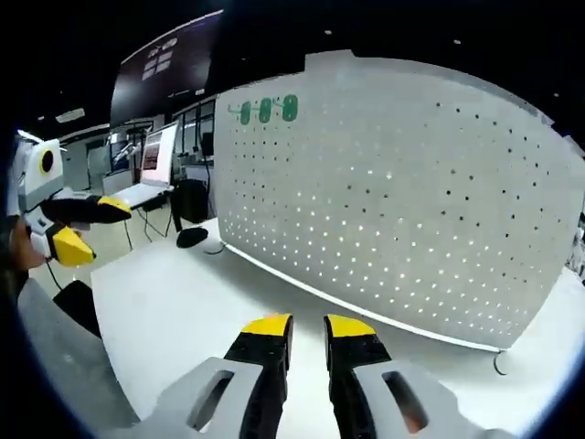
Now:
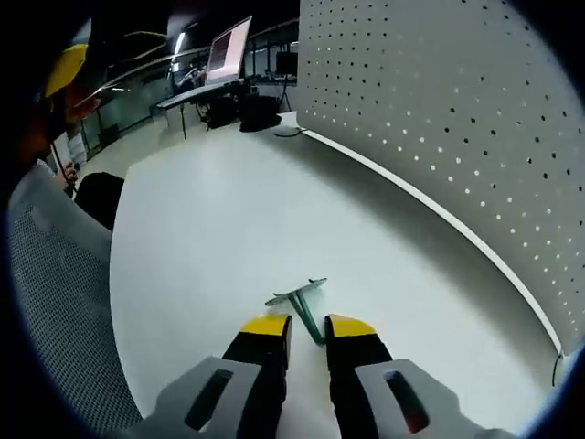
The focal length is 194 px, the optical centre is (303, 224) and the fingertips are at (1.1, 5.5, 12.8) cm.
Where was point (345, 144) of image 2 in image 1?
[259, 259]
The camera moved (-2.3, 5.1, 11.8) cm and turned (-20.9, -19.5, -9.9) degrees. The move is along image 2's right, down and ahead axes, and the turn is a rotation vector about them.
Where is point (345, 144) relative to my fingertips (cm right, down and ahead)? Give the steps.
Match in image 1: (259, 259)
Lens distortion: too large to triangulate
Depth ≈ 29.6 cm
Right of the camera ≈ 6.8 cm
Down from the camera ≈ -13.1 cm
Offset = (right, down, depth) - fingertips = (6.8, -13.1, 29.6) - (1.1, 5.5, 12.8) = (5.7, -18.6, 16.8) cm
Between the fingers? no
